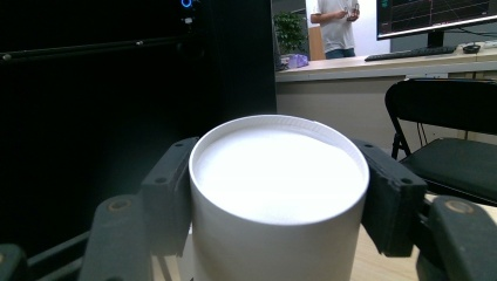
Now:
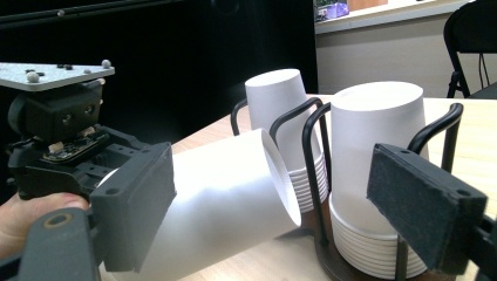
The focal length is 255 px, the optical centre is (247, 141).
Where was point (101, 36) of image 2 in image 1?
[53, 81]
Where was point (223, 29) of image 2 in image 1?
[187, 74]
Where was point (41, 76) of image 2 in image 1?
out of view
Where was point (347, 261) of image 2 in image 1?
out of view
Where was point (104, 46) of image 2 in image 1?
[56, 90]
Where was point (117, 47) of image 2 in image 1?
[71, 91]
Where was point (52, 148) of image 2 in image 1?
out of view
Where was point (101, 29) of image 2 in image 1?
[54, 73]
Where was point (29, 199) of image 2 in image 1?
out of view
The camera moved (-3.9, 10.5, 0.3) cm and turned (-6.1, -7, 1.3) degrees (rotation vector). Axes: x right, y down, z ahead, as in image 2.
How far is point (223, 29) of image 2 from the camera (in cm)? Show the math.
In image 1: (187, 74)
Lens distortion: small
Corrected for the turn = (187, 74) rotated by (6.1, 7, -1.3) degrees = (216, 47)
Parallax in y = 47 - 29 = 18 px
Pixels from centre = 47 - 141 = -94 px
Depth = (focal length × move down - pixels from centre × move ahead) / parallax = (255 × 10.5 - (-94) × 0.3) / 18 = (2677.5 - (-28.2)) / 18 = 2705.7 / 18 = 150.3 cm
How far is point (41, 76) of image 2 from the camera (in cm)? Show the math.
In image 1: out of view, so can't triangulate
Depth by eye ≈ 16.1 cm
